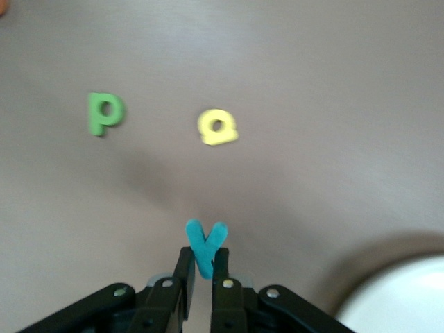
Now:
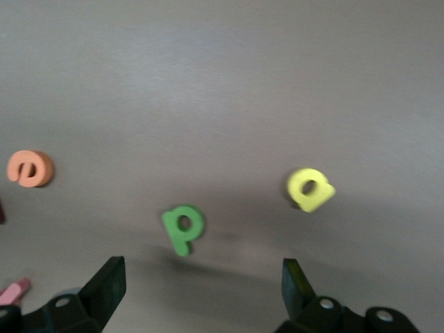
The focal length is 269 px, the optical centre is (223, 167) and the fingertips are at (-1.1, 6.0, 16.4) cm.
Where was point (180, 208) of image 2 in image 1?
[107, 95]
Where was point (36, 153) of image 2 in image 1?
out of view
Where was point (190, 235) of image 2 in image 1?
[106, 121]
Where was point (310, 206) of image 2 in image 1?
[211, 140]
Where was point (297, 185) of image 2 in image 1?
[208, 121]
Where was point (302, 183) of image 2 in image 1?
[212, 120]
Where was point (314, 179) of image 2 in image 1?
[223, 121]
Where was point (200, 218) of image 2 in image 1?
[121, 110]
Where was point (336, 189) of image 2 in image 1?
[237, 136]
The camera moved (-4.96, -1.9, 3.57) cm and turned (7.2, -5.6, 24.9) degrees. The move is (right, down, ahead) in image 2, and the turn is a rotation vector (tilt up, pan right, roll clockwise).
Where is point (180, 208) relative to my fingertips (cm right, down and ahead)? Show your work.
Match in image 1: (107, 95)
Lens distortion: small
Corrected for the turn = (107, 95) rotated by (-7.2, 5.6, -24.9) degrees = (126, 178)
Disparity in x = 126 - 180 = -54 px
Pixels from centre = 126 - 223 = -97 px
Depth = (focal length · move right - pixels from centre · move ahead) / disparity = (269 · (-4.96) - (-97) · 3.57) / (-54) = (-1334.24 - (-346.29)) / (-54) = -987.95 / (-54) = 18.3 cm
Right of the camera = (x - centre x) · depth / focal length = (180 - 223) · 18.3 / 269 = -2.9 cm
Down from the camera = (y - centre y) · depth / focal length = (208 - 167) · 18.3 / 269 = 2.8 cm
From the fingertips = (right, down, depth) - fingertips = (-2.9, 2.8, 18.3) - (-1.1, 6.0, 16.4) = (-1.8, -3.2, 1.9) cm
If I closed now, would that point be between the fingertips? no
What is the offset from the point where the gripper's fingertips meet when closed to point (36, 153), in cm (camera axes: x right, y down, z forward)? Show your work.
Match in image 1: out of view, so can't triangulate
Estimated depth ≈ 18.0 cm
Right of the camera ≈ -12.7 cm
Down from the camera ≈ -0.9 cm
From the fingertips = (right, down, depth) - fingertips = (-12.7, -0.9, 18.0) - (-1.1, 6.0, 16.4) = (-11.6, -6.9, 1.6) cm
If I closed now, would that point be between the fingertips? no
